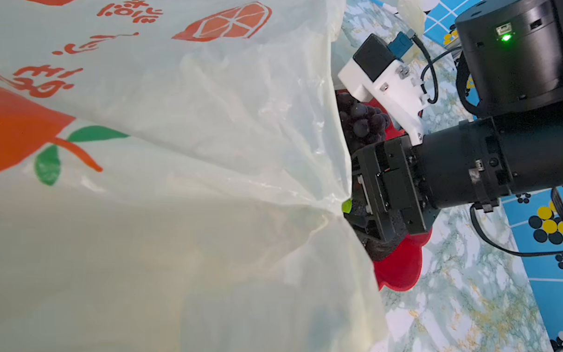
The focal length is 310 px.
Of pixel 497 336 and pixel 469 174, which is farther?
pixel 497 336

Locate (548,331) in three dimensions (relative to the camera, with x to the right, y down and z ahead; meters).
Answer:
(0.579, 0.317, 0.625)

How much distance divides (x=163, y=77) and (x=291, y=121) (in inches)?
1.78

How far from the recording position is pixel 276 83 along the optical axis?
10.7cm

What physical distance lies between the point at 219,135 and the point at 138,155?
21 millimetres

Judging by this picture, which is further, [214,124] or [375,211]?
[375,211]

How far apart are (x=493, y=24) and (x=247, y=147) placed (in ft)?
0.504

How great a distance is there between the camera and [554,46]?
5.58 inches

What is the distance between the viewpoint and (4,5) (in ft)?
0.560

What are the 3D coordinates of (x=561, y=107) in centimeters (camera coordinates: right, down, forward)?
(16.7, -3.7, 16.0)

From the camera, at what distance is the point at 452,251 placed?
0.500m

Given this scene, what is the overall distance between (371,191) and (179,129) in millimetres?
153

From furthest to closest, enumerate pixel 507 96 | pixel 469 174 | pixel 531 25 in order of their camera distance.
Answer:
pixel 469 174, pixel 507 96, pixel 531 25

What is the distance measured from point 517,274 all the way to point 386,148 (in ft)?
1.986

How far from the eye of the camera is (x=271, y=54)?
0.368 feet

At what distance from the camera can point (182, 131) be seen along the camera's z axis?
3.77 inches

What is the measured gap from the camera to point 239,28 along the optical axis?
13.5 cm

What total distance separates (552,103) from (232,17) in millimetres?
190

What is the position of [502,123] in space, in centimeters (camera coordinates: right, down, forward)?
(14.3, -3.2, 18.1)

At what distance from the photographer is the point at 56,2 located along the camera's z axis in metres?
0.179

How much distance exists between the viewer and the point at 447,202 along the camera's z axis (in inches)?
8.38

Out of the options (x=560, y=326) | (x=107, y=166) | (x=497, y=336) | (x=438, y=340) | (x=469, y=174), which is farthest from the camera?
(x=560, y=326)

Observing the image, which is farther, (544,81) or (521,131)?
(521,131)
